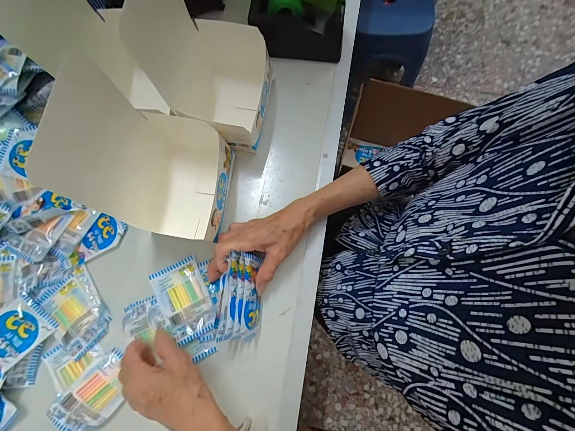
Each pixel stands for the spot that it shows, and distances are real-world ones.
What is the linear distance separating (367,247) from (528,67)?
145.9cm

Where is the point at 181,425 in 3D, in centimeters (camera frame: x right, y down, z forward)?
(-10.0, 19.9, 25.5)

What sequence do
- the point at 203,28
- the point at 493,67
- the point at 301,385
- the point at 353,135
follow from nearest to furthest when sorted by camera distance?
the point at 301,385 < the point at 203,28 < the point at 353,135 < the point at 493,67

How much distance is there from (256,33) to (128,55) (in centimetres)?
19.4

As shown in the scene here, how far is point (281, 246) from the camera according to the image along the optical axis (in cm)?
33.7

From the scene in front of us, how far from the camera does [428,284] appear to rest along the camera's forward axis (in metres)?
0.262

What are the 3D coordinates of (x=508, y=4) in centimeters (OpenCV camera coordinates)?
(108.7, -104.0, 131.8)

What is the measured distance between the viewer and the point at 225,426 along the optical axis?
26.0 centimetres

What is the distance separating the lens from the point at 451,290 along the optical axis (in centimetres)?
23.5

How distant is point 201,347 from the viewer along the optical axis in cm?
36.2

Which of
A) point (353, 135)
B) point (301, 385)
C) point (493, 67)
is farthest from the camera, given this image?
point (493, 67)

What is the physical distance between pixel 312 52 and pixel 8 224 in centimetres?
51.9

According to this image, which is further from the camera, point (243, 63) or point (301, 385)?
point (243, 63)

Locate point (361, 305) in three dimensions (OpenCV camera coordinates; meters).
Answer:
(0.109, 0.132, 0.396)

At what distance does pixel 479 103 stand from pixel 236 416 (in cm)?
143.9

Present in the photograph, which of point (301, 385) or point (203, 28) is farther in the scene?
point (203, 28)

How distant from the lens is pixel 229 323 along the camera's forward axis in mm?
318

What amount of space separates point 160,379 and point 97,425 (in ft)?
0.524

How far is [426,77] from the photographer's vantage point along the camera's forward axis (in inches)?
48.72

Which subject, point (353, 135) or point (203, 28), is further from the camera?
point (353, 135)

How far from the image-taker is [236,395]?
0.352m

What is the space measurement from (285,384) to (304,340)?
5.8cm

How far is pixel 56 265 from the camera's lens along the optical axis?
15.22 inches
